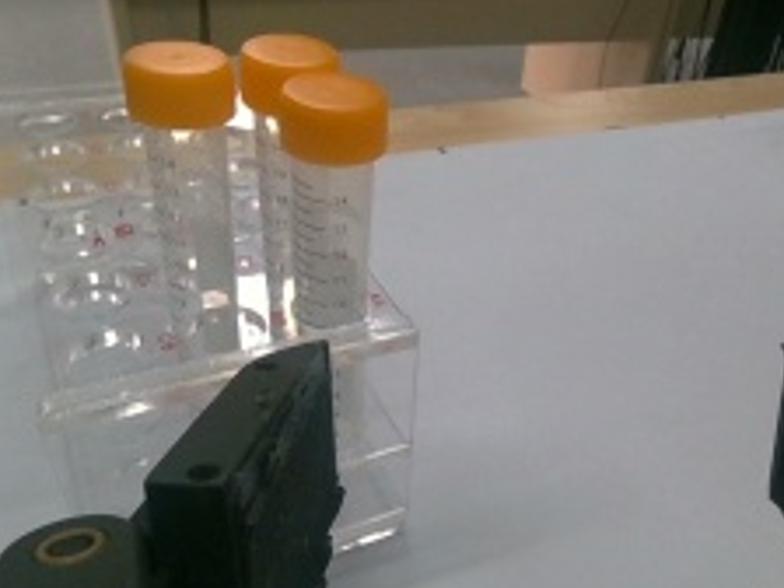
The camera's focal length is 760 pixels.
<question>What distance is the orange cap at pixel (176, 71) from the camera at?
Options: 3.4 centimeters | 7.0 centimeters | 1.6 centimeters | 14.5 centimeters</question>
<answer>14.5 centimeters</answer>
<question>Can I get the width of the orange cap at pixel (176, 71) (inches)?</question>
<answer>0.8 inches.</answer>
